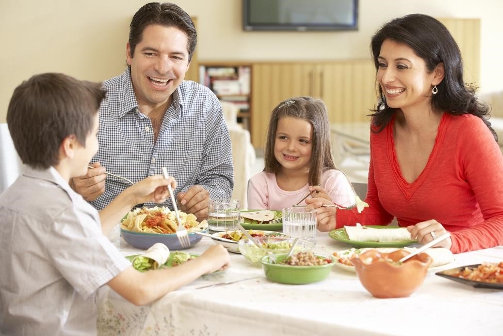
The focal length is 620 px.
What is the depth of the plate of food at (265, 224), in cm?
195.3
